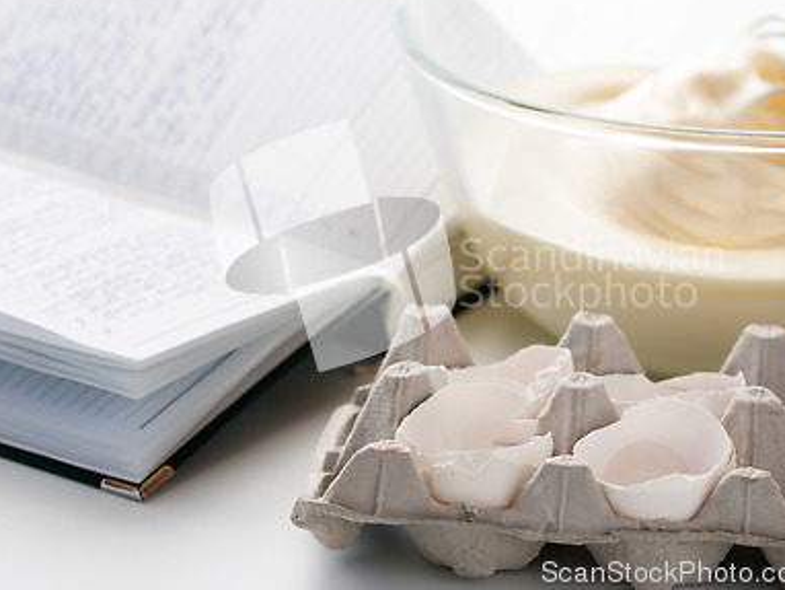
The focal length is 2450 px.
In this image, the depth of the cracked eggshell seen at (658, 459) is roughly 67.7 centimeters.
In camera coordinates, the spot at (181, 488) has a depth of 73.3 centimeters.
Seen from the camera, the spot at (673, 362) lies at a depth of 78.2 centimeters.
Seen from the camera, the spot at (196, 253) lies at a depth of 80.2 centimeters.
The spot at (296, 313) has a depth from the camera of 77.1 centimeters.
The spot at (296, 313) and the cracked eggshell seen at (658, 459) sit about 14.7 centimeters from each other.
